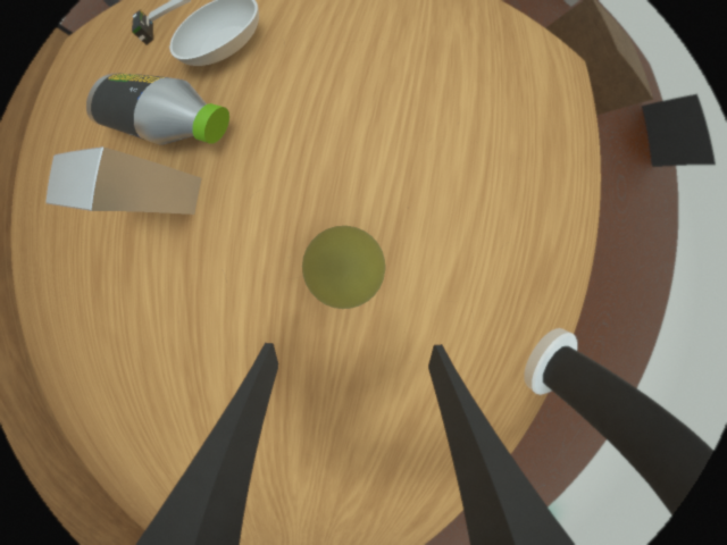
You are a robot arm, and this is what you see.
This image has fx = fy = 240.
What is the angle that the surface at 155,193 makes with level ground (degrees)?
90
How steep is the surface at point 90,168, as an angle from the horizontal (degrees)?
1
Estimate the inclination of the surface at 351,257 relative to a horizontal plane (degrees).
22
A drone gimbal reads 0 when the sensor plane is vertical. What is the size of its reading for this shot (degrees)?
78
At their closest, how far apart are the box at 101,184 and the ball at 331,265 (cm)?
10.9
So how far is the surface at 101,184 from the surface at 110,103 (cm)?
13.5
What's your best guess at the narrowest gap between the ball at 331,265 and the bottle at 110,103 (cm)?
11.1
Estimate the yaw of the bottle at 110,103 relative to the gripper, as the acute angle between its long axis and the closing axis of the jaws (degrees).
25
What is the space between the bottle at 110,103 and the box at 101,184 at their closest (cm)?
2.3
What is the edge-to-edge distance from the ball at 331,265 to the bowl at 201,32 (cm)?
18.8
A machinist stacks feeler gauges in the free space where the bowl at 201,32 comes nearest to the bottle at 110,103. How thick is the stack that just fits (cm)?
2.0
